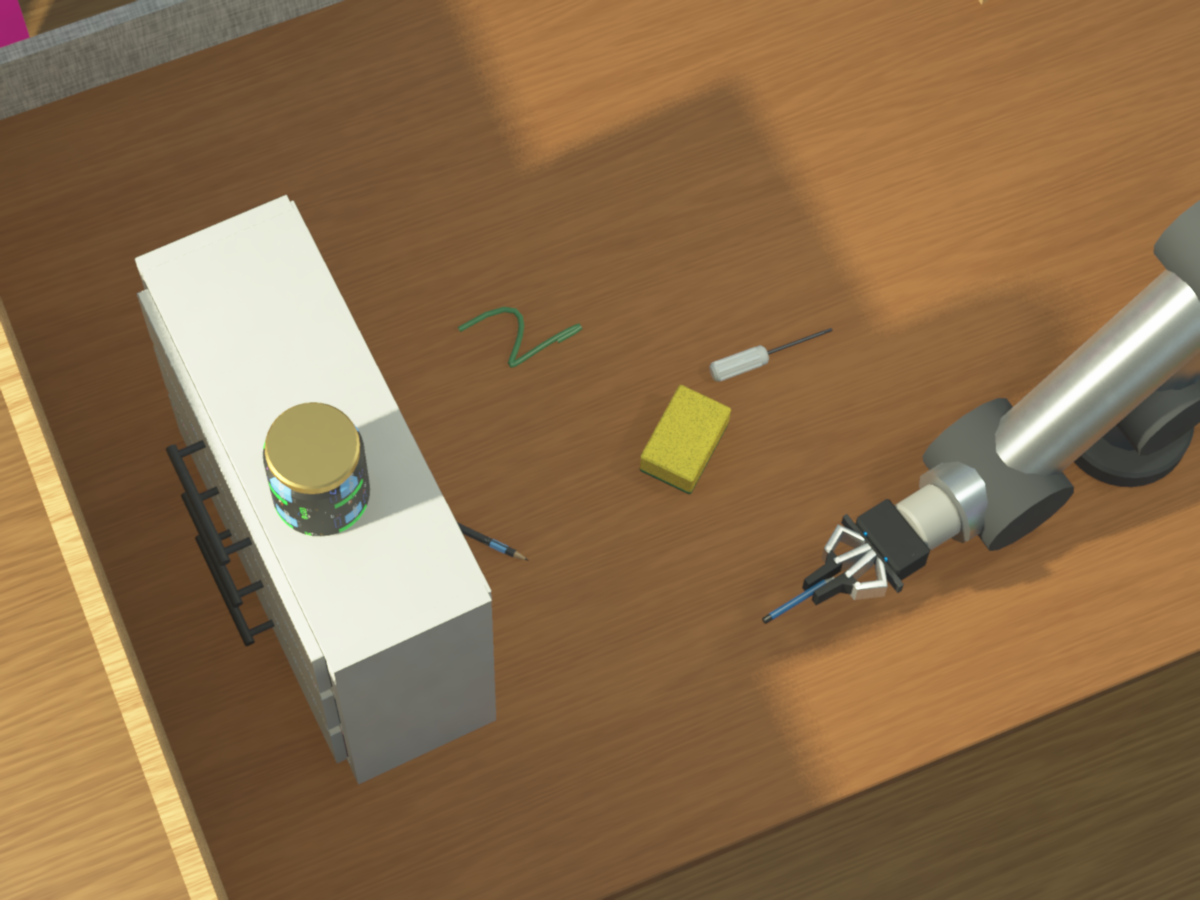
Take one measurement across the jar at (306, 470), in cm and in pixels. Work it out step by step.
Actual size ≈ 8.7 cm
Endpoints: (267, 477), (366, 461)
Apparent size = sqrt((366 - 267)^2 + (477 - 461)^2) = 100 px
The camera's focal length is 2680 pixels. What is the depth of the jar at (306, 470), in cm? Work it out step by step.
Distance = focal length * actual size / apparent size = 2680 * 8.7 / 100 = 233.2 cm
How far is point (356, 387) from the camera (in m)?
2.475
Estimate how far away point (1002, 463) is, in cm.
270.6
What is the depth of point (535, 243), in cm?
295.2
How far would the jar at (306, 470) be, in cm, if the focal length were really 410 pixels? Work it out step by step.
Distance = focal length * actual size / apparent size = 410 * 8.7 / 100 = 35.7 cm
